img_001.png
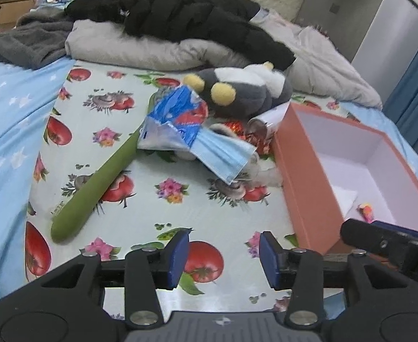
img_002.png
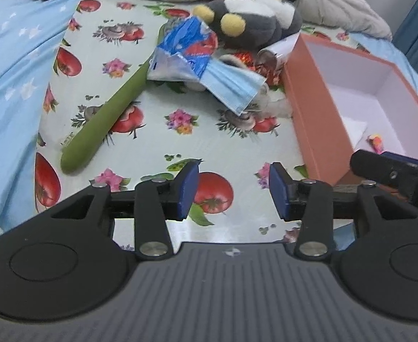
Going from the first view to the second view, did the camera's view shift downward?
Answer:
Yes
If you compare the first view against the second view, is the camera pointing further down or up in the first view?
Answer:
Up
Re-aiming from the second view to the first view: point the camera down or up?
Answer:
Up
